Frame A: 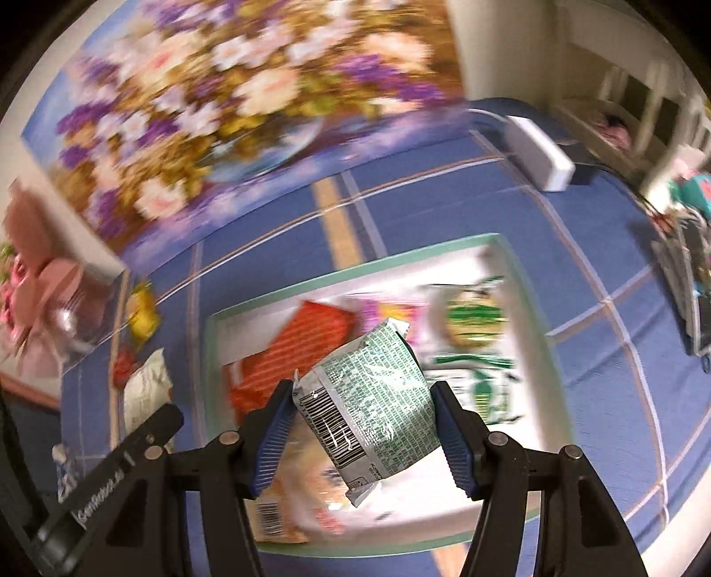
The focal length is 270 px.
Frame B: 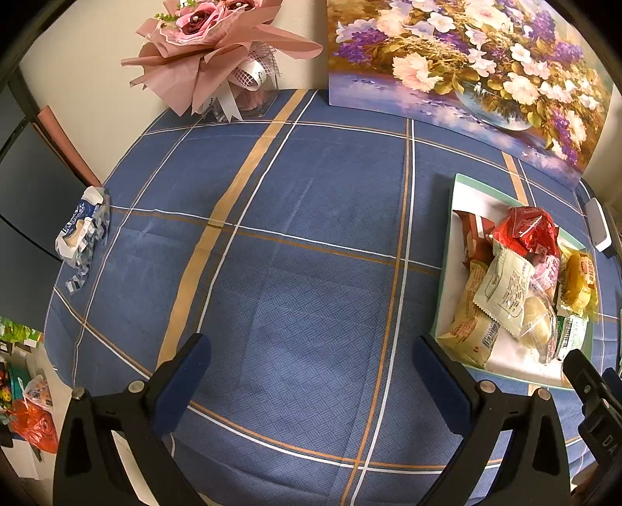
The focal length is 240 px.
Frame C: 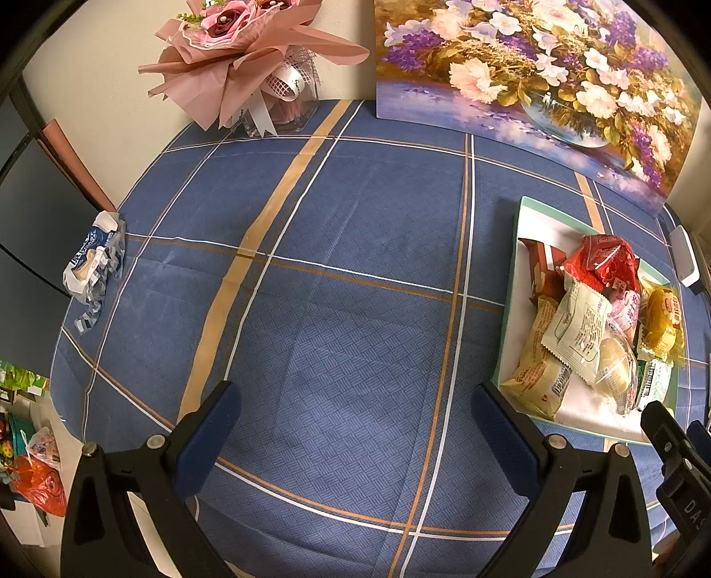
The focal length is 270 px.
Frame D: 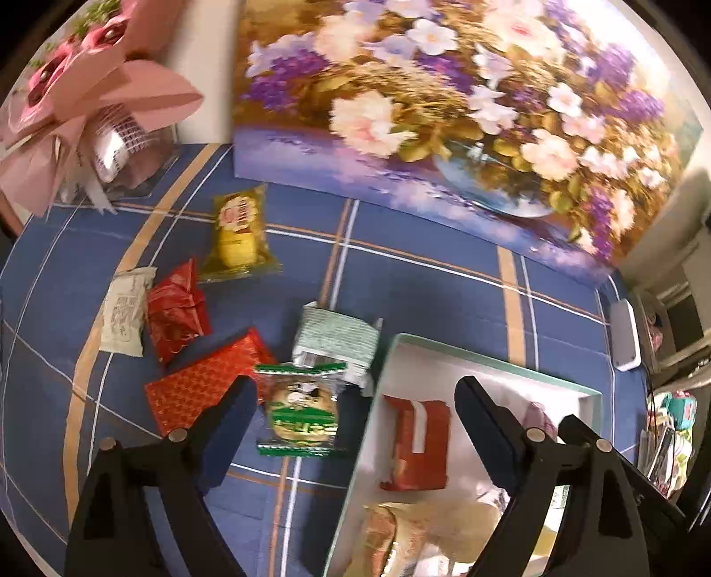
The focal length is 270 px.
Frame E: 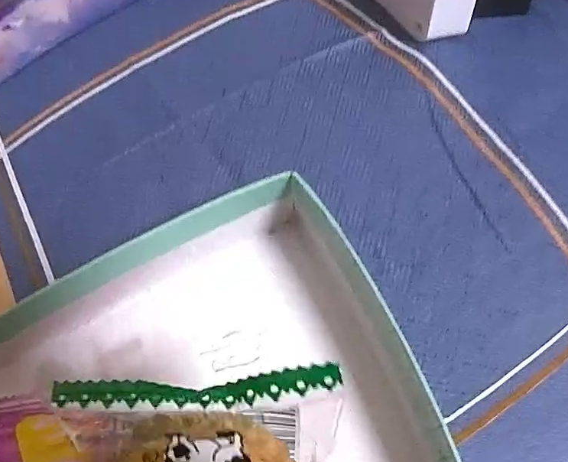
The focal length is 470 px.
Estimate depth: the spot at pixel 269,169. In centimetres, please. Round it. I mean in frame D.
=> I'd estimate 29 cm.
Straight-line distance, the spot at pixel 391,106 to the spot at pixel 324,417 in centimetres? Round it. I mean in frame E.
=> About 16 cm, straight-line.
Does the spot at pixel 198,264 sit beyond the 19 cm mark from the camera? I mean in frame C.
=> Yes
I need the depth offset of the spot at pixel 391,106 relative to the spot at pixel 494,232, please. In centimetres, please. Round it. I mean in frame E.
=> It's 3 cm deeper.
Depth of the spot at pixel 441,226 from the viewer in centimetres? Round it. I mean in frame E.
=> Looks like 18 cm.
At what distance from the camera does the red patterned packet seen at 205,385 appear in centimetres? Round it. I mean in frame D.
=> 19 cm from the camera.
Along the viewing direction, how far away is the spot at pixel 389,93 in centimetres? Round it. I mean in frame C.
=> 34 cm from the camera.
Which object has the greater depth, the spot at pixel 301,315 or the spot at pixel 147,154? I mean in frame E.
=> The spot at pixel 147,154, I'd say.
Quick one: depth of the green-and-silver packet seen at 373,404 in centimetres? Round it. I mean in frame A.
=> Roughly 10 cm from the viewpoint.
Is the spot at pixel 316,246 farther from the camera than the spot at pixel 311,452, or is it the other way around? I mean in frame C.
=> Looks like the spot at pixel 316,246.
